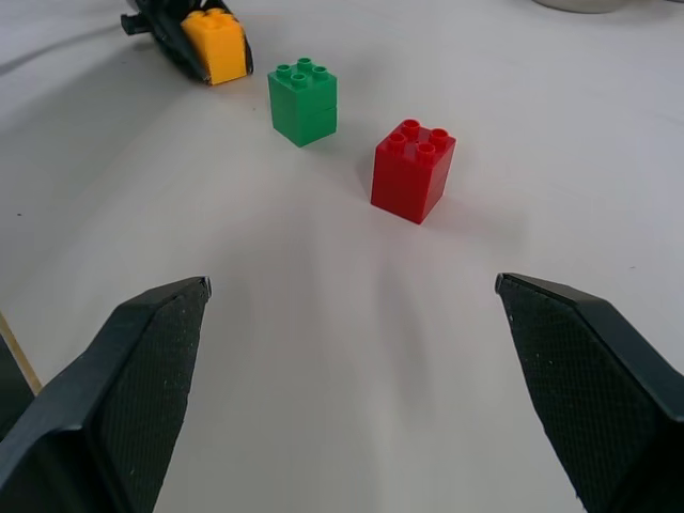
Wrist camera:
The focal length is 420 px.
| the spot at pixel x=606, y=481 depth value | 2.5 inches |
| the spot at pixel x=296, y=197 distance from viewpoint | 9.6 inches |
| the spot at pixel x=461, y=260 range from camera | 8.3 inches |
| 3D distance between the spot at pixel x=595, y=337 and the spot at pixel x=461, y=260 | 5.8 inches |
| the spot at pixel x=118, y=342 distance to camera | 2.6 inches |
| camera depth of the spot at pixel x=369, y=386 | 6.6 inches |
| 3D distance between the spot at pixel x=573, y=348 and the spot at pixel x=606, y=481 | 0.8 inches |
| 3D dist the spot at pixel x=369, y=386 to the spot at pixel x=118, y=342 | 4.7 inches |
